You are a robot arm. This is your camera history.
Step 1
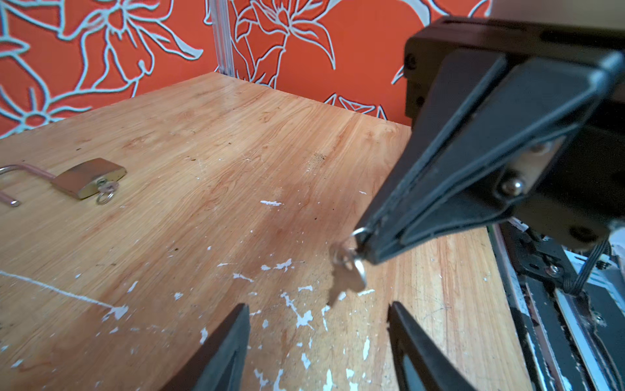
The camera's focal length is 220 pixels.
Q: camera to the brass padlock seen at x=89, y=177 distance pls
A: 27.1 centimeters.
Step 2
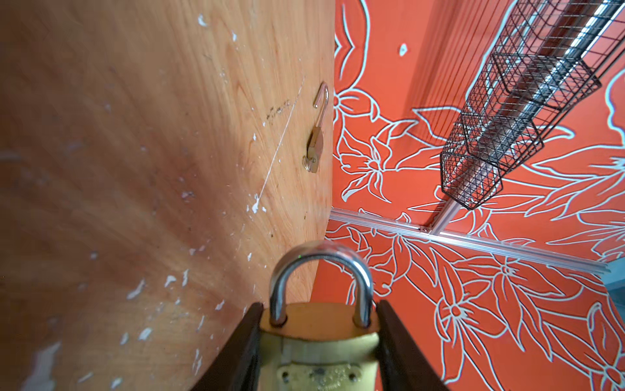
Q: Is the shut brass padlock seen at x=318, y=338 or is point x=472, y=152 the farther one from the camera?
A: Point x=472, y=152.
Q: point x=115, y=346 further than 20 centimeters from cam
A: Nope.
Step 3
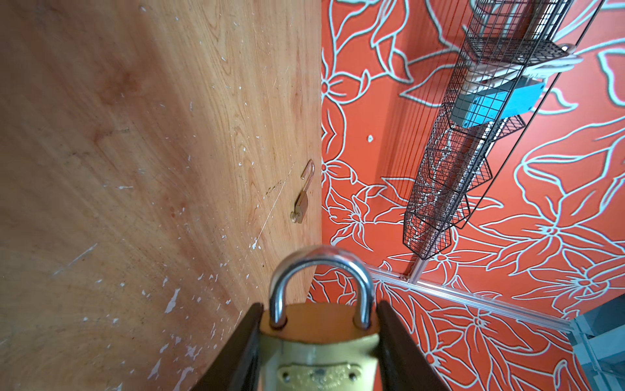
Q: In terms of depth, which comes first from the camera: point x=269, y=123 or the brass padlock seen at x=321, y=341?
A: The brass padlock seen at x=321, y=341.
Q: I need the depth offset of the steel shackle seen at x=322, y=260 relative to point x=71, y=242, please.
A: -4.4 centimeters.
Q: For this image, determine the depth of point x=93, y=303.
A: 13.6 centimeters.
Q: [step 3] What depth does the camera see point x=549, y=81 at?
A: 40.9 centimeters.
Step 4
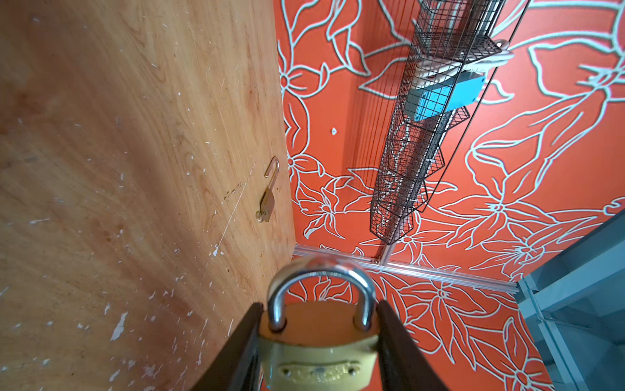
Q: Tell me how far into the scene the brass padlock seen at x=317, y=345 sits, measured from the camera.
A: 7.4 centimeters.
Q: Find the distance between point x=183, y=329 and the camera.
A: 27.3 centimeters.
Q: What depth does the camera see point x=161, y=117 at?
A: 20.3 centimeters.
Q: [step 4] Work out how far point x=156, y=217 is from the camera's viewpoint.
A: 21.2 centimeters.
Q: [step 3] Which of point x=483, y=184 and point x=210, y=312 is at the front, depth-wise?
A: Point x=210, y=312.
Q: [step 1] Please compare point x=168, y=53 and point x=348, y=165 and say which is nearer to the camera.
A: Point x=348, y=165.
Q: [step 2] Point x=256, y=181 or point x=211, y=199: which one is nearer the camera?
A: Point x=211, y=199.
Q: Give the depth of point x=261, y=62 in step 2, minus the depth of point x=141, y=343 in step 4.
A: -4.3 centimeters.
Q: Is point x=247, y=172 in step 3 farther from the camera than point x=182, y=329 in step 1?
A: Yep.
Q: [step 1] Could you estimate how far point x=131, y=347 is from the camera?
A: 17.1 centimeters.
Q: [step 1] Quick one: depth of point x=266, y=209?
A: 29.2 centimeters.
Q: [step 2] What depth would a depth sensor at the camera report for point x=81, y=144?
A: 7.0 centimeters.
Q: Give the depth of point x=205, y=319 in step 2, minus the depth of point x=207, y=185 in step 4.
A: -13.6 centimeters.
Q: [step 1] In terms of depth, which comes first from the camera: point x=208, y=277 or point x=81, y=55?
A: Point x=208, y=277.
